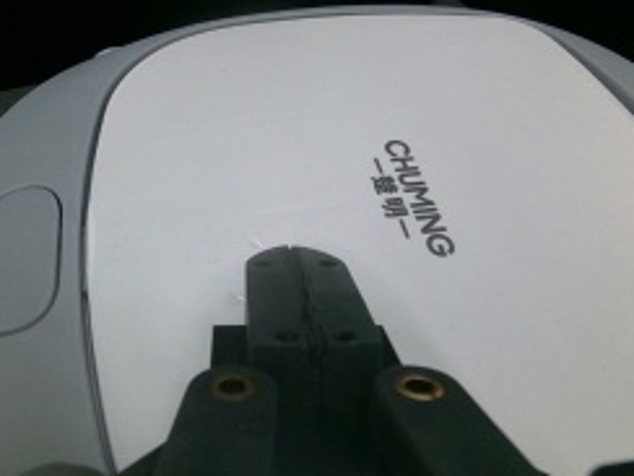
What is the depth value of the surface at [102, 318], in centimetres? 9.8 centimeters.
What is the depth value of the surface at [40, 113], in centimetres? 15.4 centimeters.
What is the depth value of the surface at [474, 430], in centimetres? 6.5 centimeters.
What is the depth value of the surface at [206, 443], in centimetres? 6.0 centimeters.
